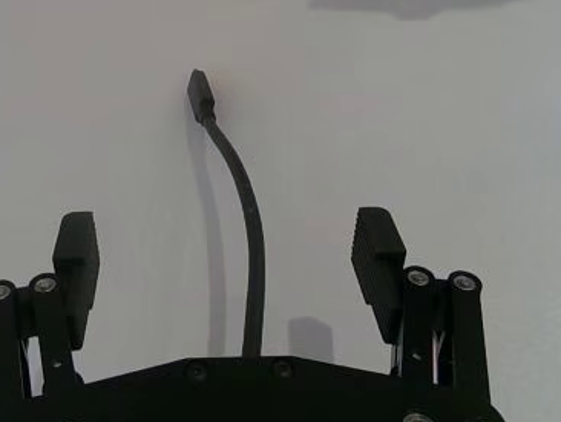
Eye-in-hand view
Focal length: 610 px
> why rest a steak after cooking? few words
So it keeps its juices
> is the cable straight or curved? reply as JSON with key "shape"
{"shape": "curved"}
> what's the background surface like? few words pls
Plain, smooth, pale grey
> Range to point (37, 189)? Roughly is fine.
Approx. 27 centimetres.
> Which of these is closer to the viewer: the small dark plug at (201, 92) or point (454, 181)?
Point (454, 181).
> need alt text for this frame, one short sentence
A black cable with a connector on its end extends between the open jaws of a black gripper.
